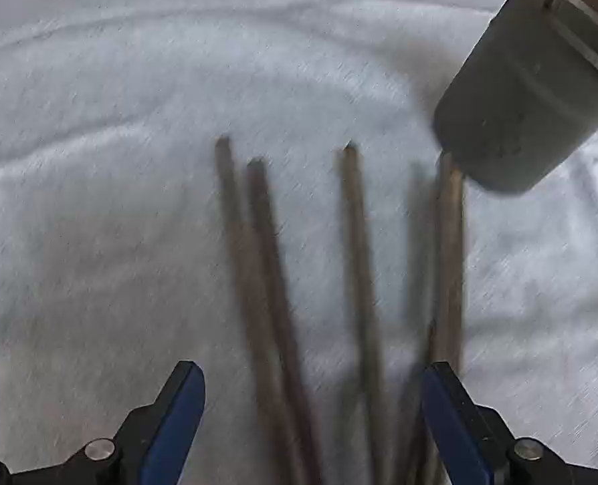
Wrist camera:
> How far does the spot at (311, 151) sit from the dark holder cup at pixel (525, 98)? (in millimeters)
104
> Distance, the spot at (61, 7) to the grey tablecloth at pixel (44, 205)? (in millimeters)
165
> Tell me the distance from the viewpoint to the spot at (398, 319). (in millimeters)
162
> Depth of the grey tablecloth at pixel (44, 205) from the viewer? (in millimeters)
152
